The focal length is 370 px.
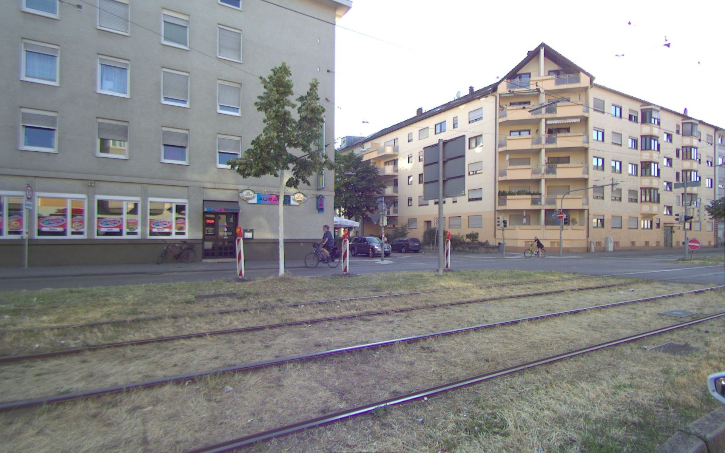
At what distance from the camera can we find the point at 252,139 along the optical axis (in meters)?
9.16

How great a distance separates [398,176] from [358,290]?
44.1m

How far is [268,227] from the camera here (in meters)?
20.3

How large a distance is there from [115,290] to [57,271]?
784 cm

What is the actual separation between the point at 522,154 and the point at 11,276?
126ft

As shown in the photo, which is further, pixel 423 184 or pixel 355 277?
pixel 423 184

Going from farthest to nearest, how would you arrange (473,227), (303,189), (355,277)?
(473,227)
(303,189)
(355,277)

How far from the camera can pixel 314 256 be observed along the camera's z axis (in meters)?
17.7

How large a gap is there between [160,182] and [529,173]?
31.1 m

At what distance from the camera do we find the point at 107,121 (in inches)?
654

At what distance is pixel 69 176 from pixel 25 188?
1.53 metres

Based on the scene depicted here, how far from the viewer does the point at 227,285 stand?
346 inches

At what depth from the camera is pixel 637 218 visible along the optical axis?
4109 cm

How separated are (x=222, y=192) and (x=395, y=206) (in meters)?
35.0

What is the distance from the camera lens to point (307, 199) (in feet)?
70.7

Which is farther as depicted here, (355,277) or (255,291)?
(355,277)

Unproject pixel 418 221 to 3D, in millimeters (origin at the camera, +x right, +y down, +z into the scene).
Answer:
(6874, -1027, 48056)

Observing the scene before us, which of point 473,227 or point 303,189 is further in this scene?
point 473,227

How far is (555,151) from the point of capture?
121 feet

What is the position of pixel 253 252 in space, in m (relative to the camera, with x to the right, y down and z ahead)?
(-6.01, 1.21, 19.98)

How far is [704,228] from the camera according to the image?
49.8 m

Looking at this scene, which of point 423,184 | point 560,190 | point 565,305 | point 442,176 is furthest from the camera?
point 560,190

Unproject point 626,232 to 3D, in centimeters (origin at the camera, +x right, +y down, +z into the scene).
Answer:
(2802, 31, 3990)
